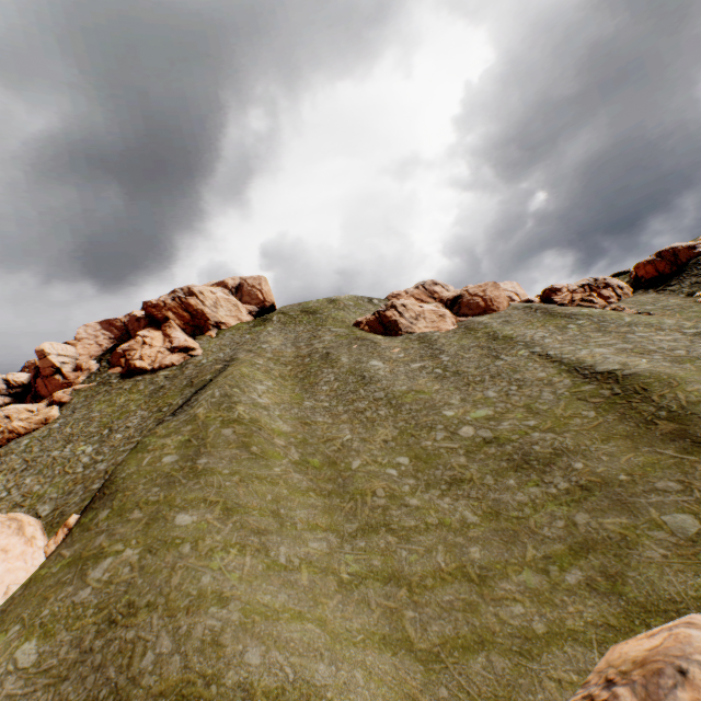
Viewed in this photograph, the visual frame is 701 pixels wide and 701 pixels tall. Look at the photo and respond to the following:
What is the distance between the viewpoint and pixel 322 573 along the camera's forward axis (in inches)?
656

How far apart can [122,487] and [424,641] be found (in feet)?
67.1

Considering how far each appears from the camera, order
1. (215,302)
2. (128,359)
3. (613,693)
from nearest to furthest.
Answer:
(613,693), (128,359), (215,302)

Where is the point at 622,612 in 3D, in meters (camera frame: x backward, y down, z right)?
(-13.20, 9.88, 10.25)

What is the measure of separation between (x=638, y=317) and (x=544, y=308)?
1083 centimetres

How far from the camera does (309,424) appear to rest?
105ft

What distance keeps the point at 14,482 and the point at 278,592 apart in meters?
38.1

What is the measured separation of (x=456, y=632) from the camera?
13.8 meters

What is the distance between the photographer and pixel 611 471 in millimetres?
19500

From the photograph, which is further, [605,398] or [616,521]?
[605,398]

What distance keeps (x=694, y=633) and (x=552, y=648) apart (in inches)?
171

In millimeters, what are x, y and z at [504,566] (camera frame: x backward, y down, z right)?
(-16219, 10010, 7121)

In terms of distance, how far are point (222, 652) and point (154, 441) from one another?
20095 millimetres

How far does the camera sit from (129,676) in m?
12.0

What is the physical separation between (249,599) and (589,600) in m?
13.7

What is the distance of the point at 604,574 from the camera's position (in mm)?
14695

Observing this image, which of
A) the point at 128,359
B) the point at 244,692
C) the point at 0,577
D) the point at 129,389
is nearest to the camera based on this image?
the point at 244,692

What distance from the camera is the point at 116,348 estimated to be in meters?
65.3

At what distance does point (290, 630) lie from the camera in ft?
42.8

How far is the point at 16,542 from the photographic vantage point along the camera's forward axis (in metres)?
20.7

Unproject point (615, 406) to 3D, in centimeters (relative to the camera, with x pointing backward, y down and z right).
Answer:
(-2455, 395, 1853)

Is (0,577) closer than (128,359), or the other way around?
(0,577)

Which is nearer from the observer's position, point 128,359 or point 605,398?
point 605,398
